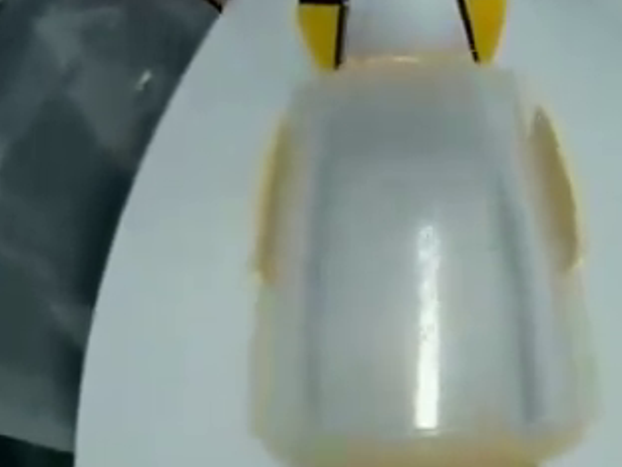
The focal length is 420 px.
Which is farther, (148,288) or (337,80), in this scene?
(337,80)

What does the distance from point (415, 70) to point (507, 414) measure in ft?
0.795

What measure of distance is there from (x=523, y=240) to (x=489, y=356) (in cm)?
6.8

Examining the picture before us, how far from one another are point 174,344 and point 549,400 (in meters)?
0.196

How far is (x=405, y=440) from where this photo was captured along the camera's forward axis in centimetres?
16.8

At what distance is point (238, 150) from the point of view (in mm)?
285

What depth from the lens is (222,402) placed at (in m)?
0.199

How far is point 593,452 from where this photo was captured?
5.53 inches

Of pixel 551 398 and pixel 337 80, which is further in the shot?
pixel 337 80

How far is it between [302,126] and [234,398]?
6.99 inches

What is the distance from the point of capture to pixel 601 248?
0.190 metres

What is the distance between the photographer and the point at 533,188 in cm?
21.9

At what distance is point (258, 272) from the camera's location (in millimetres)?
232

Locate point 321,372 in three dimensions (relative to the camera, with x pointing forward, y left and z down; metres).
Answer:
(0.194, -0.004, 0.066)

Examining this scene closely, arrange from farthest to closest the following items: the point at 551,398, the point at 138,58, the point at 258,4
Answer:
the point at 258,4, the point at 138,58, the point at 551,398

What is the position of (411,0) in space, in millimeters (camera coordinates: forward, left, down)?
(353, -81, -225)

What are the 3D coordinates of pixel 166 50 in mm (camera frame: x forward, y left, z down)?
(382, 154, -183)

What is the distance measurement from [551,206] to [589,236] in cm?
2.8

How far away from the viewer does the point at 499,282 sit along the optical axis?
19.5 cm

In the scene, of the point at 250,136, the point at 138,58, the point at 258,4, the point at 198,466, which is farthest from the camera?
the point at 258,4

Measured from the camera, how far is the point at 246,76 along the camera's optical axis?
332 mm

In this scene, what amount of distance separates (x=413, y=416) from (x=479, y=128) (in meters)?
0.181

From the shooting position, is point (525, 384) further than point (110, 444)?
No
